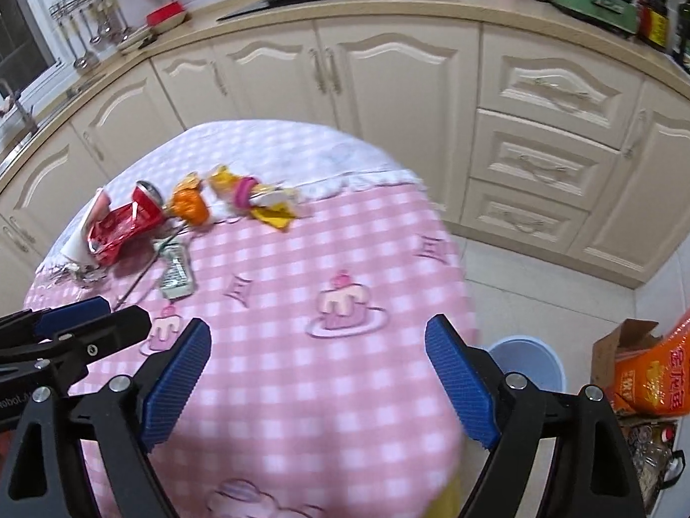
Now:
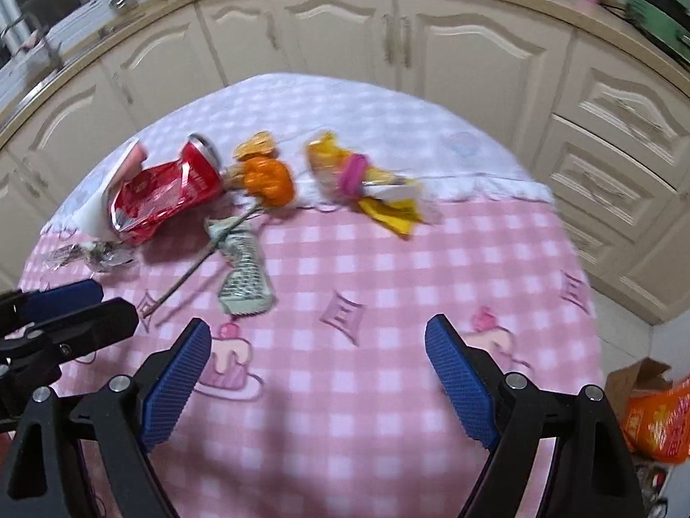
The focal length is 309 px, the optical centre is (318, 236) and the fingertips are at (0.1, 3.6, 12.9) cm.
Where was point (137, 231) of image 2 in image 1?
[106, 252]
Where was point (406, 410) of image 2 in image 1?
[281, 349]
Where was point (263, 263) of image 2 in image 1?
[189, 263]
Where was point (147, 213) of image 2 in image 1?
[112, 239]
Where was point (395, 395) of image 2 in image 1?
[273, 339]
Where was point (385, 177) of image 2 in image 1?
[265, 190]
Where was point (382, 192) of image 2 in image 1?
[260, 200]
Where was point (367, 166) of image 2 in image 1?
[254, 184]
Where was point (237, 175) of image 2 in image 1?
[172, 206]
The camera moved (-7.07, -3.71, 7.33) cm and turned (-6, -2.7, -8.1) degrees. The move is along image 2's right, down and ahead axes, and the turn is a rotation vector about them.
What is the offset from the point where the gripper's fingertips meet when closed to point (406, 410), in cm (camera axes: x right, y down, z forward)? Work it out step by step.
Same point in image 1: (281, 349)
Lens distortion: too large to triangulate
Estimated depth ≈ 13.7 cm
Right of the camera ≈ 4.6 cm
Down from the camera ≈ 9.0 cm
Offset = (right, down, depth) - fingertips = (4.6, 9.0, 13.7) - (0.1, 3.6, 12.9) = (4.5, 5.4, 0.8) cm
Is that point where the fingertips would close? no
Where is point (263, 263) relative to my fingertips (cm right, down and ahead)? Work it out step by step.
Same point in image 1: (189, 263)
Lens distortion: too large to triangulate
Estimated depth ≈ 20.4 cm
Right of the camera = (x - centre x) * depth / focal length = (263 - 318) * 20.4 / 309 = -3.6 cm
Down from the camera = (y - centre y) * depth / focal length = (263 - 236) * 20.4 / 309 = 1.8 cm
Offset = (right, down, depth) - fingertips = (-3.6, 1.8, 20.4) - (0.1, 3.6, 12.9) = (-3.7, -1.8, 7.5) cm
Is that point where the fingertips would close? no
